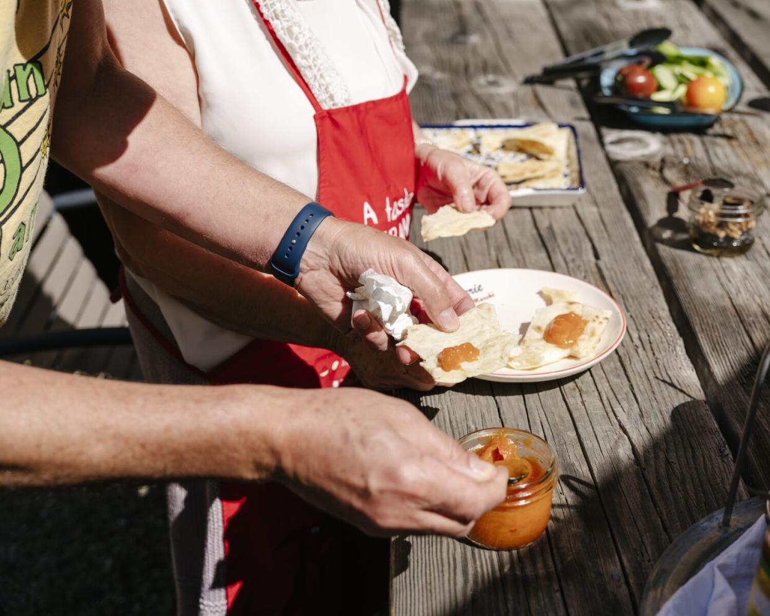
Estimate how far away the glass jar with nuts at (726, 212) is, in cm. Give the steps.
Edges: (687, 206), (764, 206)
True size: about 22.8 cm
Size in pixels = 764 - 687 = 77 px
Focal length: about 700 px
Distance from the camera = focal length * true size / size in pixels = 700 * 22.8 / 77 = 207.3 cm
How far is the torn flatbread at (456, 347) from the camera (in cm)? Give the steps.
Edges: (421, 366), (517, 336)
True size: about 21.7 cm
Size in pixels = sqrt((517 - 421)^2 + (366 - 336)^2) = 101 px
Distance from the camera = focal length * true size / size in pixels = 700 * 21.7 / 101 = 150.4 cm
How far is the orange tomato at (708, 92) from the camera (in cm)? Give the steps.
Edges: (685, 94), (726, 94)
True size: about 17.3 cm
Size in pixels = 726 - 685 = 41 px
Distance from the camera = focal length * true size / size in pixels = 700 * 17.3 / 41 = 295.4 cm
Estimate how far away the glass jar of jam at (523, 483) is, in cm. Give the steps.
Edges: (506, 427), (506, 550)
True size: about 21.3 cm
Size in pixels = 550 - 427 = 123 px
Distance from the camera = focal length * true size / size in pixels = 700 * 21.3 / 123 = 121.2 cm
